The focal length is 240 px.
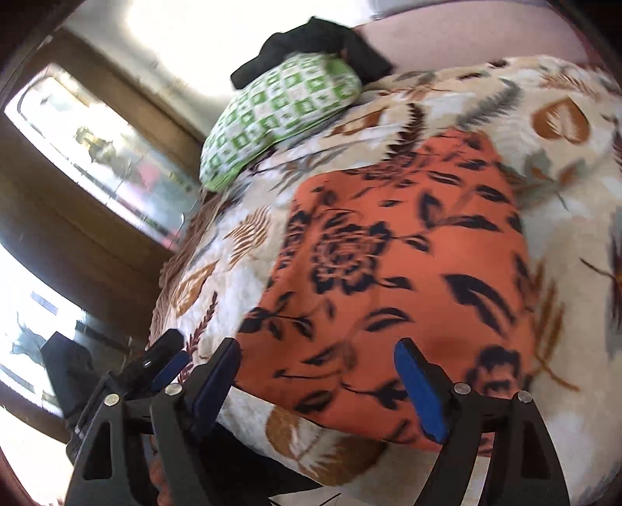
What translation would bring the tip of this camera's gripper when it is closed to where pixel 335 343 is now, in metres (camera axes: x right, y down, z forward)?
(0.014, 0.013, 0.039)

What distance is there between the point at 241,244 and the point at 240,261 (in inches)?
2.73

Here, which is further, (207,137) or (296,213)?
(207,137)

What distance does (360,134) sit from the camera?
0.376 m

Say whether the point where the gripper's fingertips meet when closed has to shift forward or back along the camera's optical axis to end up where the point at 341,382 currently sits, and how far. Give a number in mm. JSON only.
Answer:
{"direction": "forward", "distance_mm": 22}

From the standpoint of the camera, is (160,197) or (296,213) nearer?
(296,213)

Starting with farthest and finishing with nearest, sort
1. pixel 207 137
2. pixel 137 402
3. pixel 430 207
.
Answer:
pixel 207 137 > pixel 430 207 > pixel 137 402

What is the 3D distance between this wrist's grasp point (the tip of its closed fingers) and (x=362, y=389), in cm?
4.8

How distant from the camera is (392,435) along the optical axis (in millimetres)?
112

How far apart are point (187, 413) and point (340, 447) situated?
0.161 metres

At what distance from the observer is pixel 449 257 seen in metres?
0.145

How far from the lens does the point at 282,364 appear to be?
185 mm

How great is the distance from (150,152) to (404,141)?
3.586 feet

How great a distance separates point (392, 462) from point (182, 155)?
1.297 meters

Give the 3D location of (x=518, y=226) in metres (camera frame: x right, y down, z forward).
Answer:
(0.146, -0.034, 0.123)

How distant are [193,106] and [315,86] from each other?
965 mm

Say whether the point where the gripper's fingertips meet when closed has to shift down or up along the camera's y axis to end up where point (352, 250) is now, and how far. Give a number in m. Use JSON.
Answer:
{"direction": "up", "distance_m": 0.056}

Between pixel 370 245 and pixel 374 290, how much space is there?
0.141ft

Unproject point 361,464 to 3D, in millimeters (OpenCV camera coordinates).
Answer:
(38, 157, 150)

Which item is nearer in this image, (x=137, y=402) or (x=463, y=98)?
(x=137, y=402)

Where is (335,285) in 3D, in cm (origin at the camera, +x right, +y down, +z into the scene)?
(1.6, 0.9, 19.2)

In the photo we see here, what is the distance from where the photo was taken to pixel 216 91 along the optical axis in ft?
2.726

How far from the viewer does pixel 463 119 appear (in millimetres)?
264

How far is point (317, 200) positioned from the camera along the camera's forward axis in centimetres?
25.9

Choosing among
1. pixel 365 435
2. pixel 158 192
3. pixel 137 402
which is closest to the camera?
pixel 137 402

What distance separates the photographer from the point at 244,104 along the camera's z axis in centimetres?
47.1

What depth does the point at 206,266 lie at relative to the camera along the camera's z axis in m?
0.470
